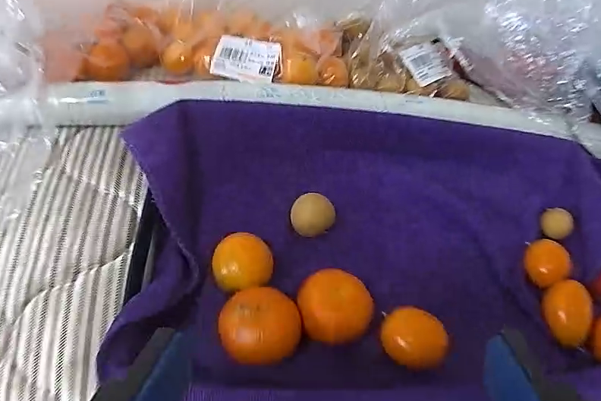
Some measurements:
How wide do my fingers need to spread to hold the large orange at (335,303)? Tell me briefly. -> I'd estimate 3.7 centimeters.
Measure the purple towel at (441,203) to the small fruit at (242,262), straight line. Tell me briefly. -> About 15.2 centimeters, straight-line.
Say the depth of the small fruit at (242,262). Tell me briefly. -> It's roughly 24.1 centimeters from the lens.
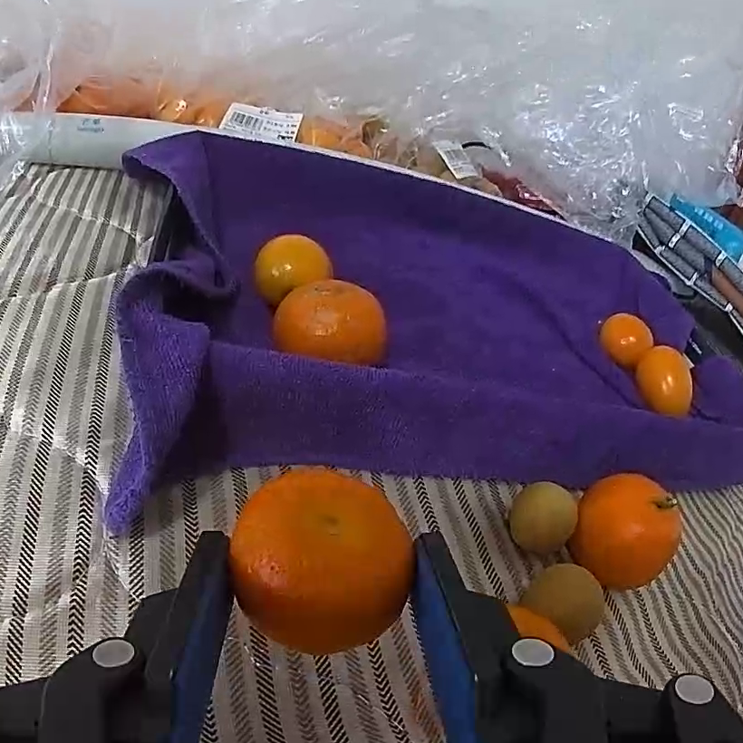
Measure the purple towel at (493,334) to the large orange at (322,554), straight line. Tell me briefly. -> About 20.4 centimeters, straight-line.
Say the depth of the purple towel. Tell me briefly. -> It's roughly 27.5 centimeters from the lens.
